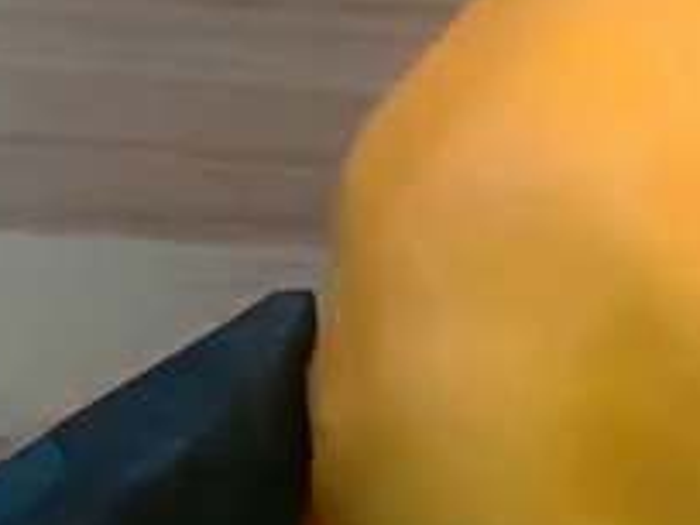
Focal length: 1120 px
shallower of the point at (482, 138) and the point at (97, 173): The point at (482, 138).
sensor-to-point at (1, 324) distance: 12 cm.
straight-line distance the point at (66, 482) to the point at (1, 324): 6 cm.
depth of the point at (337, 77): 12 cm.
